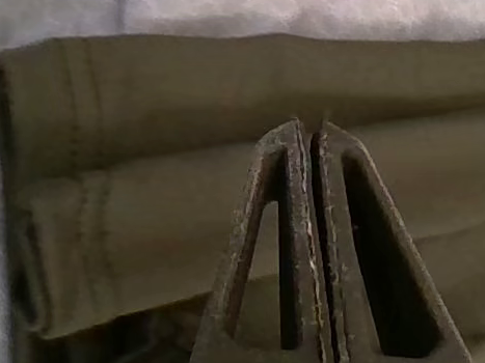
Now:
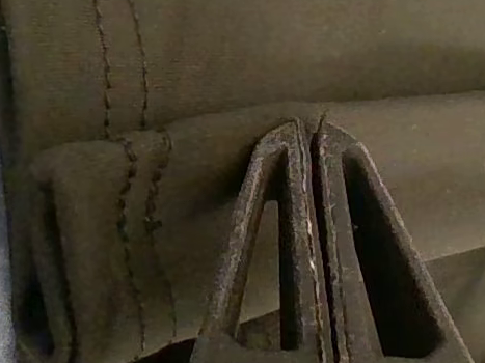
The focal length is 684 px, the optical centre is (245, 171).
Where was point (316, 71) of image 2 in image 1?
[232, 115]
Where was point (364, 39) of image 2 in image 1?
[269, 92]
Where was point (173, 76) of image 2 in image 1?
[123, 120]
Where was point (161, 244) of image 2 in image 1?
[114, 238]
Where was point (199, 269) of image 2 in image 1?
[142, 256]
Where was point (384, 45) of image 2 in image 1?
[287, 95]
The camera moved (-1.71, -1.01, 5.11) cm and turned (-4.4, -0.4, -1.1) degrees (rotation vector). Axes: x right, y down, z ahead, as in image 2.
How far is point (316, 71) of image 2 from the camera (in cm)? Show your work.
Match in image 1: (232, 115)
Lens distortion: small
With the camera's turn undone = (232, 115) rotated by (4.4, 0.4, 1.1) degrees = (238, 61)
Disparity in x = 238 − 316 = -78 px
Pixels from centre = 238 − 245 = -7 px
Depth = (focal length × move right − pixels from centre × move ahead) ÷ disparity = (684 × (-1.71) − (-7) × 5.11) ÷ (-78) = (-1169.64 − (-35.77)) ÷ (-78) = -1133.87 ÷ (-78) = 14.5 cm
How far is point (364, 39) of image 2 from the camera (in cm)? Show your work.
Match in image 1: (269, 92)
Lens distortion: small
With the camera's turn undone = (269, 92) rotated by (4.4, 0.4, 1.1) degrees = (276, 39)
Disparity in x = 276 − 364 = -88 px
Pixels from centre = 276 − 245 = 31 px
Depth = (focal length × move right − pixels from centre × move ahead) ÷ disparity = (684 × (-1.71) − 31 × 5.11) ÷ (-88) = (-1169.64 − 158.41) ÷ (-88) = -1328.05 ÷ (-88) = 15.1 cm
